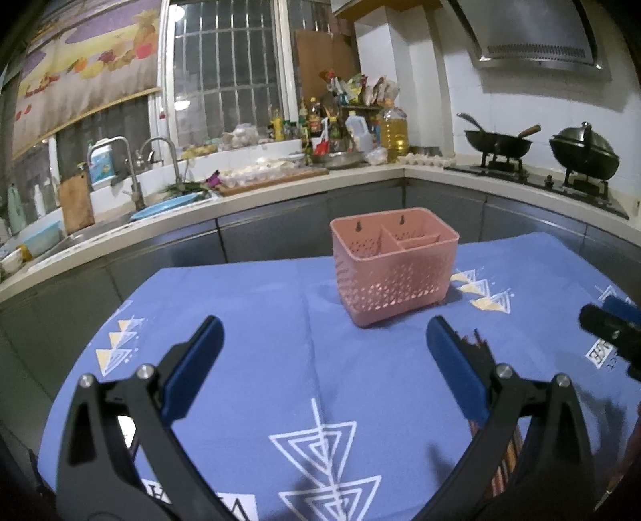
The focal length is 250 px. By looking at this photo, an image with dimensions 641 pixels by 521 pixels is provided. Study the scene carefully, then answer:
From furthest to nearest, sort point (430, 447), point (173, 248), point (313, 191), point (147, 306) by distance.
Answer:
point (313, 191) → point (173, 248) → point (147, 306) → point (430, 447)

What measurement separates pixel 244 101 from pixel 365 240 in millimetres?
1353

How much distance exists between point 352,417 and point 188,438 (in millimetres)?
172

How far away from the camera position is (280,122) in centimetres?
118.8

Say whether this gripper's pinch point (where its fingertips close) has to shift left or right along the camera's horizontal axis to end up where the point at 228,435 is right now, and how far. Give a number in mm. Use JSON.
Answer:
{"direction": "left", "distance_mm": 96}

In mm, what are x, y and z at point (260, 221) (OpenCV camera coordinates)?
(-197, -100, 736)

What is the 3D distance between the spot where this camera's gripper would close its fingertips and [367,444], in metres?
0.15

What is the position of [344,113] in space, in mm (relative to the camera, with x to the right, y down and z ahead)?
(105, -743, 1155)

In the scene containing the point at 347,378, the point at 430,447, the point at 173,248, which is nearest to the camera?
the point at 430,447

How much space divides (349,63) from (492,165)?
1157 mm

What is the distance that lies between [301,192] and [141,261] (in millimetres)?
546

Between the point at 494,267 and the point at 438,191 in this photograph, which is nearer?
the point at 494,267

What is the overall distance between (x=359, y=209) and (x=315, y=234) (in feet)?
0.67

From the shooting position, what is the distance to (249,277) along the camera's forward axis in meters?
0.47

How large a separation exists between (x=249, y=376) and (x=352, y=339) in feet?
0.45

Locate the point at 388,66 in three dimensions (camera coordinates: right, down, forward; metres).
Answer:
(0.364, -1.077, 1.085)

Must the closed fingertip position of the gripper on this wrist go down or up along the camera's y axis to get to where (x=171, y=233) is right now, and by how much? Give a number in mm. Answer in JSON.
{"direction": "up", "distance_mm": 92}

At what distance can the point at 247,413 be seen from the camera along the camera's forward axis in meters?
0.21

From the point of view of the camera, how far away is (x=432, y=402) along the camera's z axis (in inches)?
8.05

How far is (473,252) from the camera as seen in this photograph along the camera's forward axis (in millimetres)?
483

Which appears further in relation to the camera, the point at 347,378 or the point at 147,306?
the point at 147,306

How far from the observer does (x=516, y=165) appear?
0.76 m

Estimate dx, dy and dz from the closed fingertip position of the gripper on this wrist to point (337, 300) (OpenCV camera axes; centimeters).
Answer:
(2.0, 3.7, 24.6)

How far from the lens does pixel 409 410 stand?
0.20 m

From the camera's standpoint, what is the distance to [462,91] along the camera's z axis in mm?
997

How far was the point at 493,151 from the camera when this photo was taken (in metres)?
0.73

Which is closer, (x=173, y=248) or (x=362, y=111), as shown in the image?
(x=173, y=248)
